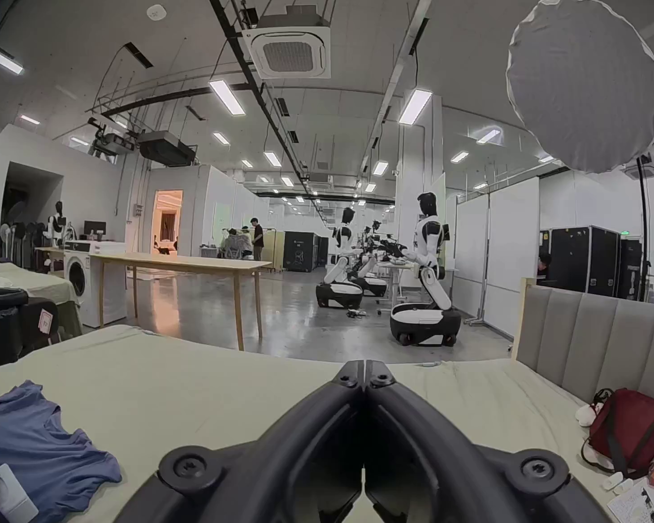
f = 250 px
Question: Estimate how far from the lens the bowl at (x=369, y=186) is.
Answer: I can't spot any bowl.

Question: Estimate depth: point (x=492, y=127).
Answer: 5.84m, roughly.

Question: At which pixel can you see a pale green bed sheet, and how far away, in meters?
Answer: (x=198, y=383), 0.69m

